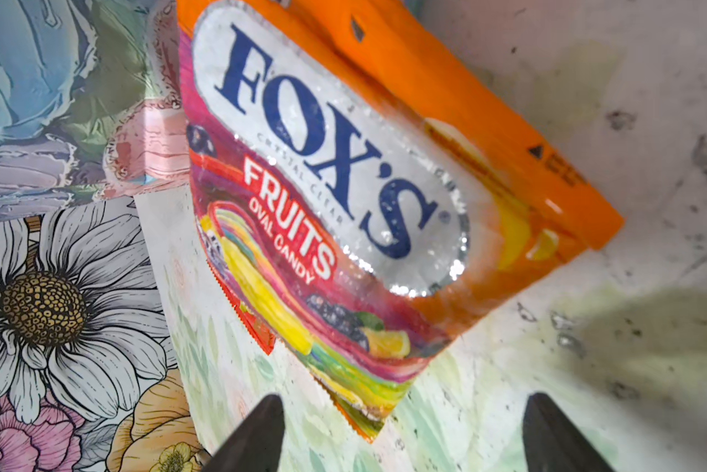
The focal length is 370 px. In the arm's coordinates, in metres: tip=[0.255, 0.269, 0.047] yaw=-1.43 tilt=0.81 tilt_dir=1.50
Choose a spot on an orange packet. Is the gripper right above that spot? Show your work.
Orange packet: at (386, 204)
Going straight down, the gripper lands at: (486, 343)
Gap right in the image ~ -0.007 m
Gap up in the image ~ 0.049 m
Image right, in the arm's axes = (cos(yaw), sin(yaw)) = (cos(-1.43), sin(-1.43)) = (0.140, -0.990)
Image up, in the arm's axes = (-sin(yaw), cos(yaw)) = (0.990, 0.140)
Move = gap right * image right + gap up * image up = -0.007 * (0.140, -0.990) + 0.049 * (0.990, 0.140) = (0.048, 0.014) m
Target = tip + move = (0.255, 0.269) + (0.048, 0.014) = (0.303, 0.283) m
Length of the move = sqrt(0.048**2 + 0.014**2) = 0.050 m
Lined up (within 0.02 m)? 0.050 >= 0.02, so no
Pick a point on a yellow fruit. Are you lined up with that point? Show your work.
Yellow fruit: at (390, 343)
Going straight down, the gripper lands at: (486, 343)
Gap right in the image ~ -0.011 m
Gap up in the image ~ 0.011 m
Image right, in the arm's axes = (cos(yaw), sin(yaw)) = (cos(-1.43), sin(-1.43)) = (0.140, -0.990)
Image up, in the arm's axes = (-sin(yaw), cos(yaw)) = (0.990, 0.140)
Move = gap right * image right + gap up * image up = -0.011 * (0.140, -0.990) + 0.011 * (0.990, 0.140) = (0.009, 0.012) m
Target = tip + move = (0.255, 0.269) + (0.009, 0.012) = (0.264, 0.281) m
Length of the move = sqrt(0.009**2 + 0.012**2) = 0.015 m
Lined up (within 0.02 m)? 0.015 < 0.02, so yes
